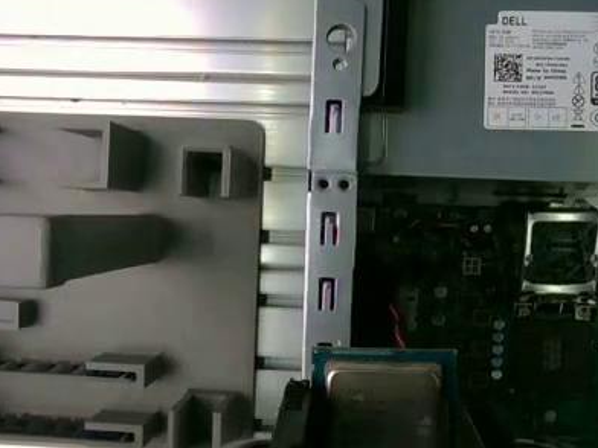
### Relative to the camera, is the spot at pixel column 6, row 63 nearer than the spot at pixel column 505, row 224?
No

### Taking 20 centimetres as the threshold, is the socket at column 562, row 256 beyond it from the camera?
Yes

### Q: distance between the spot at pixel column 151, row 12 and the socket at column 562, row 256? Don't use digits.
Thirty centimetres

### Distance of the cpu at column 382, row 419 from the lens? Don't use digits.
Sixteen centimetres

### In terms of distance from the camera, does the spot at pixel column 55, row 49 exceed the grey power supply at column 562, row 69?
Yes

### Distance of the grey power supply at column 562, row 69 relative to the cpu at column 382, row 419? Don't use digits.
Fourteen centimetres

